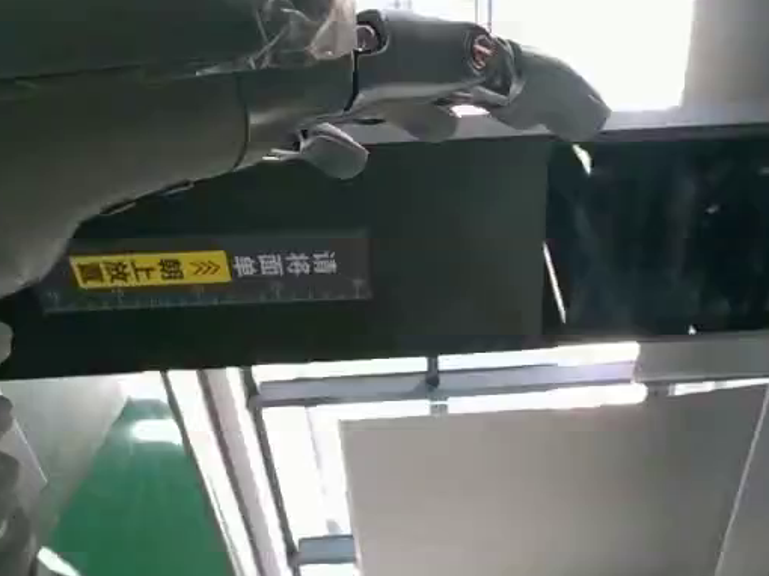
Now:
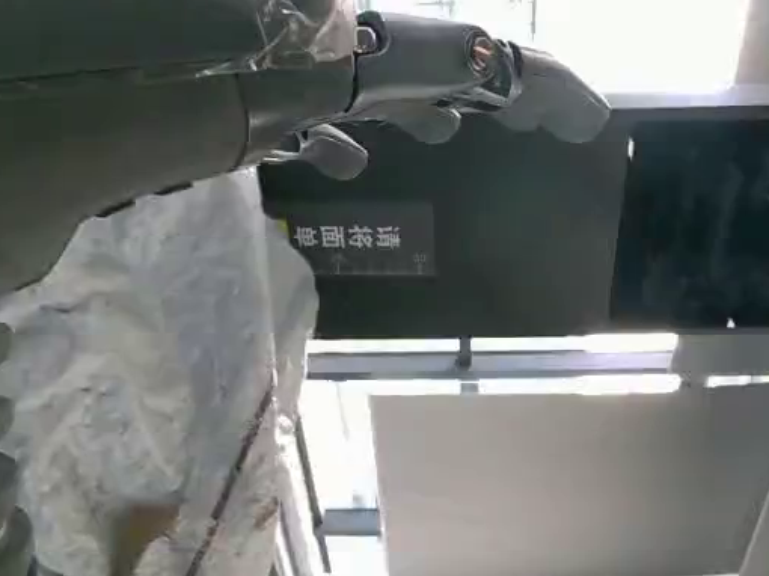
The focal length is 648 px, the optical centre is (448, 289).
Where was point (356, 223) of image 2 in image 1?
[293, 251]
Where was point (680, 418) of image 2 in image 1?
[649, 427]
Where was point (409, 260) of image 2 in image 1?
[347, 284]
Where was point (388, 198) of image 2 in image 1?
[326, 225]
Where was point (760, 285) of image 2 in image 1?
[682, 295]
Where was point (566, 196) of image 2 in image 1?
[494, 218]
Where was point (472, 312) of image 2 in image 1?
[412, 332]
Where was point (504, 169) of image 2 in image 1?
[433, 194]
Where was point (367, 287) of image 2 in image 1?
[309, 311]
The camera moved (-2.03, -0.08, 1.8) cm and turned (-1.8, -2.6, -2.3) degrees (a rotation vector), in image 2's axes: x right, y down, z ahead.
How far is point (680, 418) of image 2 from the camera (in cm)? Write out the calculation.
Same point in image 1: (649, 427)
Lens distortion: small
Corrected for the turn = (649, 427) rotated by (1.8, 2.6, 2.3) degrees = (675, 416)
Disparity in x = 675 - 680 = -5 px, too small to triangulate
Depth by eye ≈ 231.2 cm
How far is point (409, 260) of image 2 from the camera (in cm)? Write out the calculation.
Same point in image 1: (347, 284)
Lens distortion: small
Corrected for the turn = (347, 284) rotated by (1.8, 2.6, 2.3) degrees = (378, 260)
Disparity in x = 378 - 409 = -31 px
Pixels from centre = 378 - 448 = -70 px
Depth = (focal length * move right - pixels from centre * move ahead) / disparity = (648 * (-2.03) - (-70) * 1.8) / (-31) = (-1315.44 - (-126)) / (-31) = -1189.44 / (-31) = 38.4 cm
